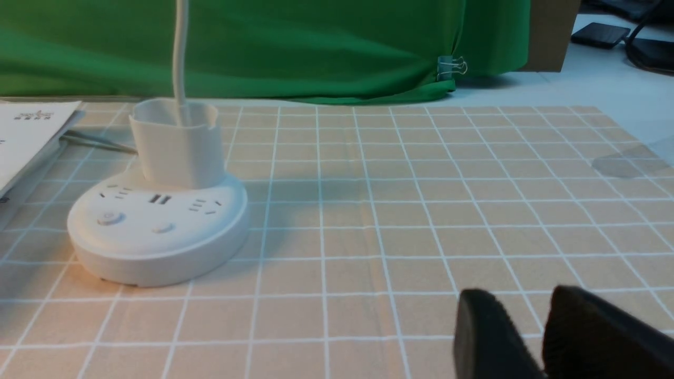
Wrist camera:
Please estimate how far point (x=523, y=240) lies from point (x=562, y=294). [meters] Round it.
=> Looks like 0.32 meters.
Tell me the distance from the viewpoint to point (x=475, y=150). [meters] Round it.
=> Around 0.54 meters.
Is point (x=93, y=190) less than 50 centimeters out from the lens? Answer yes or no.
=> Yes.
